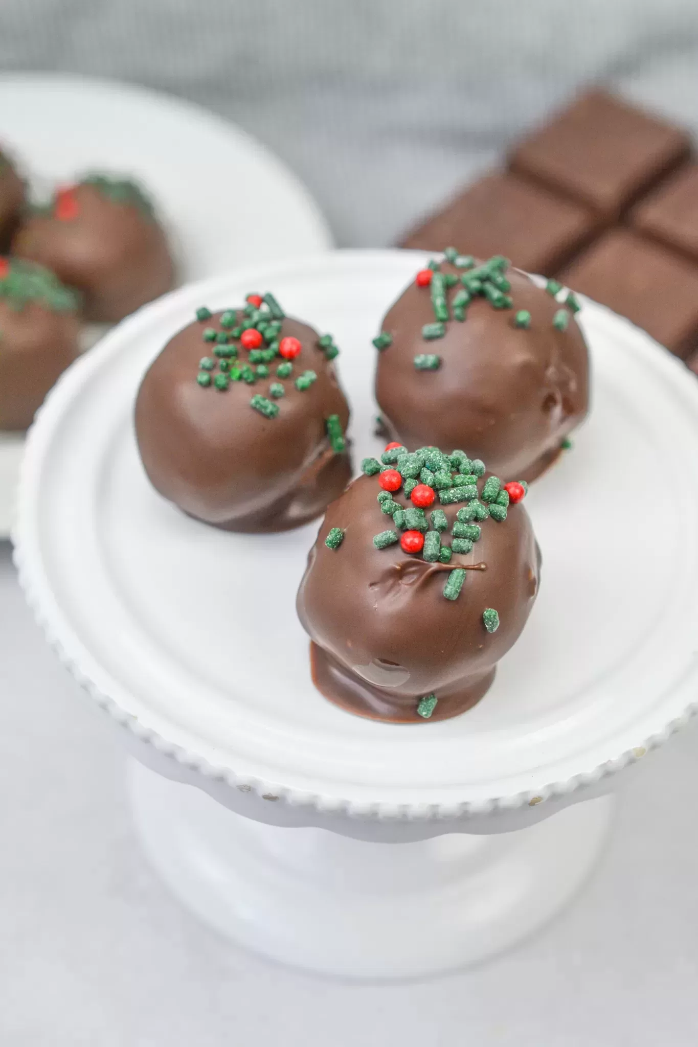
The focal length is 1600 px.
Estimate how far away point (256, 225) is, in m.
0.322
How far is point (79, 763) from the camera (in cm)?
27.7
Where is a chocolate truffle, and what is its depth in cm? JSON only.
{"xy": [417, 586], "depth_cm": 20.5}
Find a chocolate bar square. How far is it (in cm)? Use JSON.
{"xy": [509, 224], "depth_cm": 32.3}
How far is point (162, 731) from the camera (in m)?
0.209
